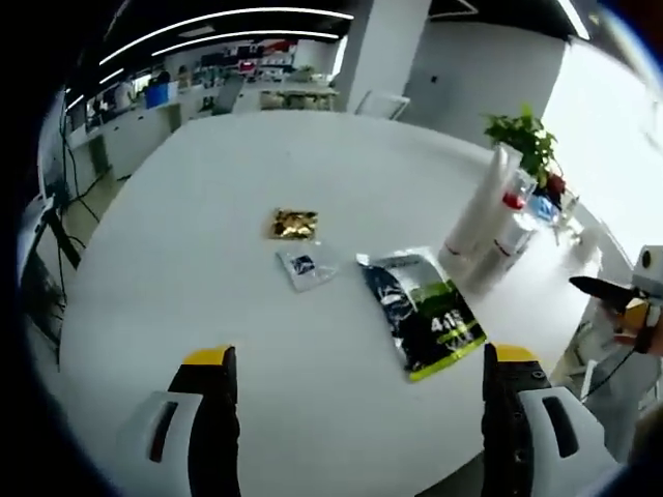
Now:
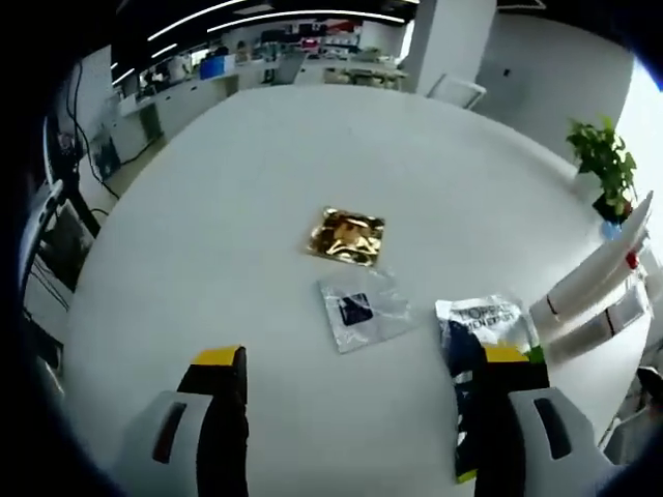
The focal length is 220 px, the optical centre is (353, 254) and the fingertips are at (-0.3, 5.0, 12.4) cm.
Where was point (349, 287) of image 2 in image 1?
[298, 253]
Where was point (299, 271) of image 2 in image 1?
[263, 248]
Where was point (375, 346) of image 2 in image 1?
[318, 286]
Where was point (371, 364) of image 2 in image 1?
[318, 296]
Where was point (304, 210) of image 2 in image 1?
[258, 211]
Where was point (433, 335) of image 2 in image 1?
[358, 275]
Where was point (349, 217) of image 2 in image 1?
[293, 213]
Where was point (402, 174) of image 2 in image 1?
[330, 181]
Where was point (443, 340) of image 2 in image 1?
[366, 277]
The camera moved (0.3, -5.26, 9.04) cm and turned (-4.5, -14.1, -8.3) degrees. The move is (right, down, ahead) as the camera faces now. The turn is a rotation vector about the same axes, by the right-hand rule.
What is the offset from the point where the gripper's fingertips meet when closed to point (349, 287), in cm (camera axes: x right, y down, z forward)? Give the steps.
Match in image 1: (298, 253)
Lens distortion: small
Corrected for the turn = (298, 253) rotated by (4.5, 14.1, 8.3) degrees = (355, 232)
Disparity in y = 232 − 287 = -55 px
Pixels from centre = 232 − 254 = -22 px
Depth = (focal length × move down − pixels from centre × move ahead) ÷ disparity = (220 × (-5.26) − (-22) × 9.04) ÷ (-55) = (-1157.2 − (-198.88)) ÷ (-55) = -958.32 ÷ (-55) = 17.4 cm
Right of the camera = (x − centre x) × depth ÷ focal length = (349 − 353) × 17.4 ÷ 220 = -0.3 cm
Down from the camera = (y − centre y) × depth ÷ focal length = (287 − 254) × 17.4 ÷ 220 = 2.6 cm
Offset = (right, down, depth) − fingertips = (-0.3, 2.6, 17.4) − (-0.3, 5.0, 12.4) = (0.0, -2.4, 5.0) cm
Would closing now pinch that exact spot? no
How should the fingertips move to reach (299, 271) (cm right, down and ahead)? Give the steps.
Match in image 1: (263, 248)
Lens distortion: small
Corrected for the turn = (263, 248) rotated by (4.5, 14.1, 8.3) degrees = (324, 223)
Disparity in y = 223 − 271 = -48 px
Pixels from centre = 223 − 254 = -31 px
Depth = (focal length × move down − pixels from centre × move ahead) ÷ disparity = (220 × (-5.26) − (-31) × 9.04) ÷ (-48) = (-1157.2 − (-280.24)) ÷ (-48) = -876.96 ÷ (-48) = 18.3 cm
Right of the camera = (x − centre x) × depth ÷ focal length = (299 − 353) × 18.3 ÷ 220 = -4.5 cm
Down from the camera = (y − centre y) × depth ÷ focal length = (271 − 254) × 18.3 ÷ 220 = 1.4 cm
Offset = (right, down, depth) − fingertips = (-4.5, 1.4, 18.3) − (-0.3, 5.0, 12.4) = (-4.2, -3.6, 5.9) cm
Would closing now pinch that exact spot? no
